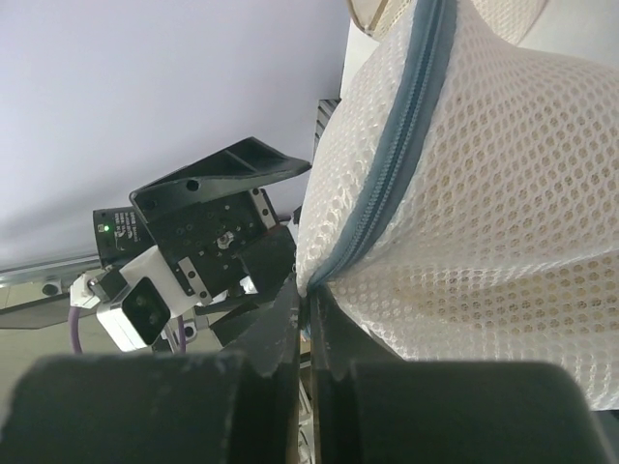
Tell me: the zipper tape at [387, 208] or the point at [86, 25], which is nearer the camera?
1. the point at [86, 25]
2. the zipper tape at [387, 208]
2
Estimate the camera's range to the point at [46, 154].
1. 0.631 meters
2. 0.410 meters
1
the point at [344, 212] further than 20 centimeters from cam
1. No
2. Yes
1
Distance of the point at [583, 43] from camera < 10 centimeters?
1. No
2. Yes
1
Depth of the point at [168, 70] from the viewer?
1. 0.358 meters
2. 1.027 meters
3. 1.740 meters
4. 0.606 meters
4
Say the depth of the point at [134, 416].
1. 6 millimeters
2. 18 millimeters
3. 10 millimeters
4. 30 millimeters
4
